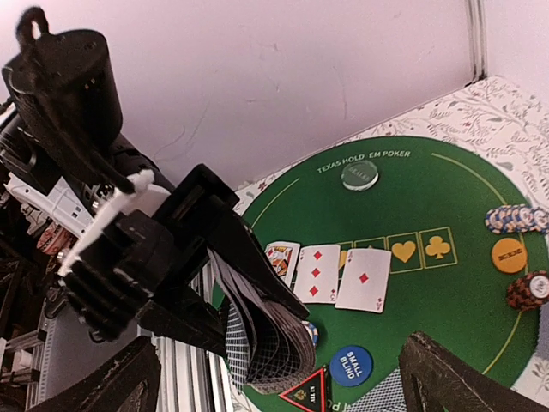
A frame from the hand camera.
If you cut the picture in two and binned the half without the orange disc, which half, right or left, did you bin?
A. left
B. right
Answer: A.
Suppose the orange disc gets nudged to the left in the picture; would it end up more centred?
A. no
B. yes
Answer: B.
